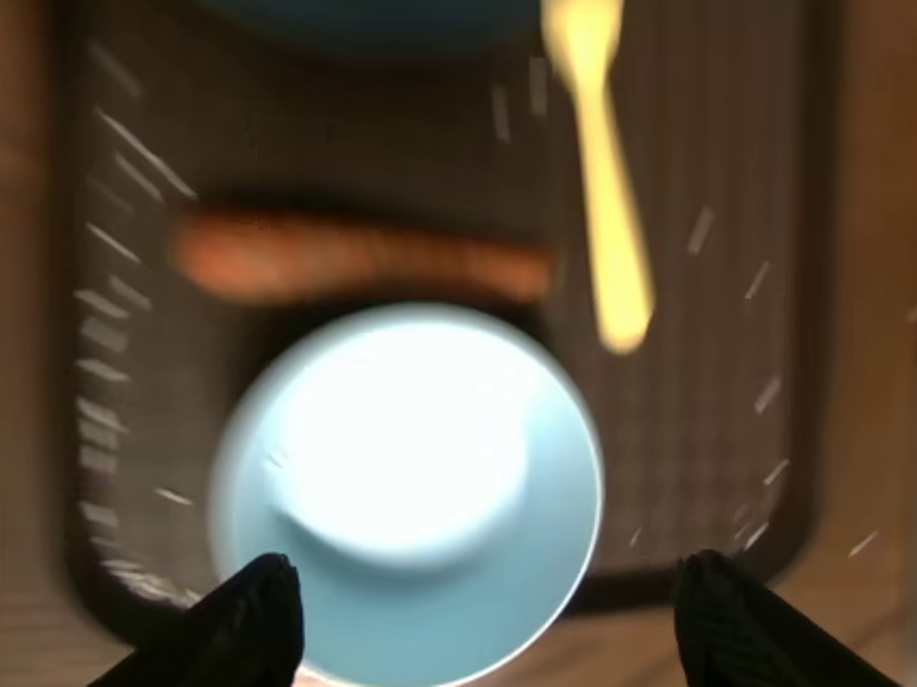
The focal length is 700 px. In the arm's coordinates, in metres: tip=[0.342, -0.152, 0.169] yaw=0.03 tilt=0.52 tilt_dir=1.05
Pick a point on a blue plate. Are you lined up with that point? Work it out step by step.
Blue plate: at (413, 627)
Spot straight below the gripper: (346, 427)
Error right in the image ≈ 0.022 m
Error up in the image ≈ -0.071 m
Image right, in the arm's axes = (cos(yaw), sin(yaw)) = (cos(0.03), sin(0.03)) = (1.000, 0.030)
Image up, in the arm's axes = (-sin(yaw), cos(yaw)) = (-0.030, 1.000)
Move = error right * image right + error up * image up = 0.022 * (1.000, 0.030) + (-0.071) * (-0.030, 1.000) = (0.024, -0.070) m
New position = tip + move = (0.342, -0.152) + (0.024, -0.070) = (0.366, -0.222) m
Length of the move = sqrt(0.024^2 + (-0.070)^2) = 0.074 m
Lined up (within 0.02 m)? 0.074 >= 0.02, so no
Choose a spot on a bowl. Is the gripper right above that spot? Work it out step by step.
Bowl: at (406, 473)
Spot straight below the gripper: (346, 427)
Error right in the image ≈ 0.022 m
Error up in the image ≈ -0.018 m
Image right, in the arm's axes = (cos(yaw), sin(yaw)) = (cos(0.03), sin(0.03)) = (1.000, 0.030)
Image up, in the arm's axes = (-sin(yaw), cos(yaw)) = (-0.030, 1.000)
Move = error right * image right + error up * image up = 0.022 * (1.000, 0.030) + (-0.018) * (-0.030, 1.000) = (0.023, -0.017) m
New position = tip + move = (0.342, -0.152) + (0.023, -0.017) = (0.365, -0.169) m
Length of the move = sqrt(0.023^2 + (-0.017)^2) = 0.029 m
Lined up (within 0.02 m)? 0.029 >= 0.02, so no
